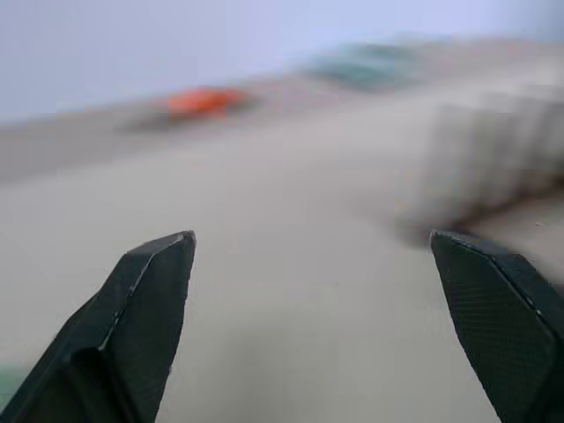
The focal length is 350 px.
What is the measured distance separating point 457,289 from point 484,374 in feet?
0.07

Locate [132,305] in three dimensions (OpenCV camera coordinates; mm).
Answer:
(-27, 17, 64)

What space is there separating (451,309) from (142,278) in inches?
3.03

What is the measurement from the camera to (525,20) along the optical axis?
0.86 meters

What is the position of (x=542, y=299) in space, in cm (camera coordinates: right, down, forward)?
(4.8, 1.6, 6.3)

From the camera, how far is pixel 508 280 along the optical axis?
68 mm

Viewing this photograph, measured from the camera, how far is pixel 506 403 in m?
0.07

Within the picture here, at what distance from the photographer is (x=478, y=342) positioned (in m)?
0.08

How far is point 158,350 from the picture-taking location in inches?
2.86

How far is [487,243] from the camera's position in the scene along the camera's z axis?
82mm

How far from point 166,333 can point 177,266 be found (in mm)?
17

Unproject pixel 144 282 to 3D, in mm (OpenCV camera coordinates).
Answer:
(-27, 14, 68)

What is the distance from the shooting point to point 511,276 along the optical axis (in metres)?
0.07

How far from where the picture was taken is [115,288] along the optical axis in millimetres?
65

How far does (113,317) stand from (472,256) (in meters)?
0.08

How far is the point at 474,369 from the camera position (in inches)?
3.14
